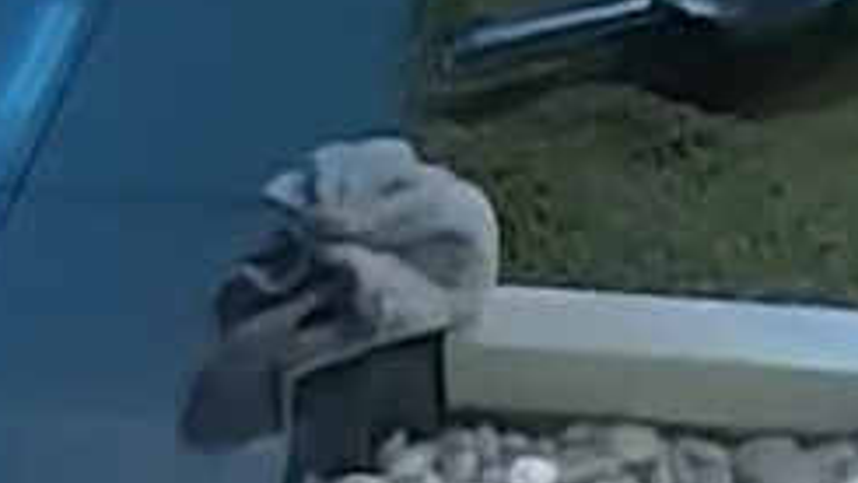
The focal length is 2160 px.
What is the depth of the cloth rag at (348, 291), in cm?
80.7
